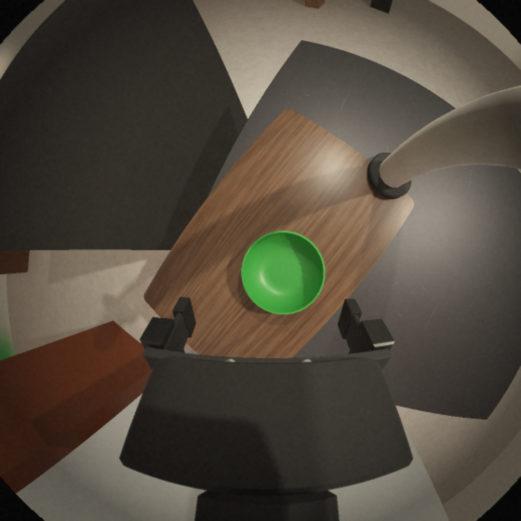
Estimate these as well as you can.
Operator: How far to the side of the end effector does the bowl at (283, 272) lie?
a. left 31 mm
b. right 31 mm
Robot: b
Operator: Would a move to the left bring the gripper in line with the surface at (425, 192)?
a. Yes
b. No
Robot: b
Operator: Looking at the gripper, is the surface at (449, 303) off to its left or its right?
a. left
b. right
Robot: b
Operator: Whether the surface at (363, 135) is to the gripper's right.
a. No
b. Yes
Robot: b
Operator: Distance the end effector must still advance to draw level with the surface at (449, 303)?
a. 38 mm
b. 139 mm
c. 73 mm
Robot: b
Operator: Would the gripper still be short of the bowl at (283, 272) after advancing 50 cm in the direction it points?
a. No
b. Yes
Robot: a
